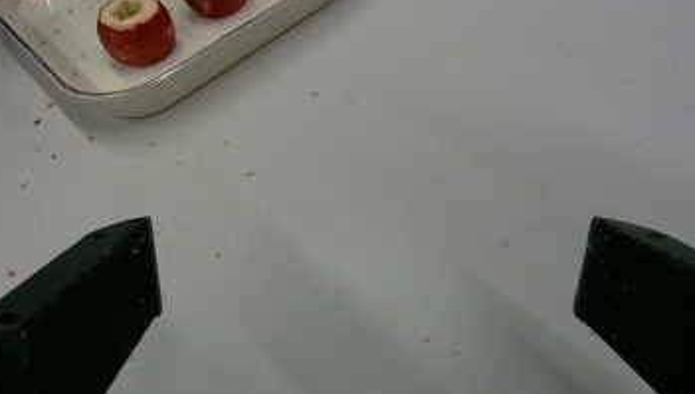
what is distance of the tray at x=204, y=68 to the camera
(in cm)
16.6 cm.
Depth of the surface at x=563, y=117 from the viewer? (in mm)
158 mm.
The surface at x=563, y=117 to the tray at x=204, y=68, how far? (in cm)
13.5 cm.
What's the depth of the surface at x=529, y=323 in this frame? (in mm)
117 mm.
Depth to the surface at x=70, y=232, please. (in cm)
14.0 cm.
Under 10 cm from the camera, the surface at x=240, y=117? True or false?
False.
